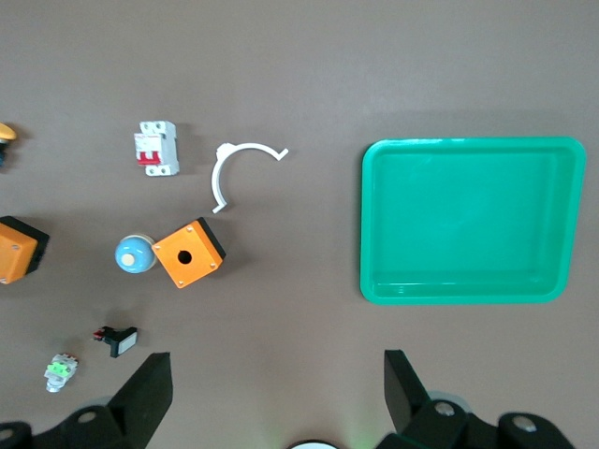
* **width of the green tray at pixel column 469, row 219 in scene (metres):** 0.33
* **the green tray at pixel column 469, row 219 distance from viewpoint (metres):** 0.58
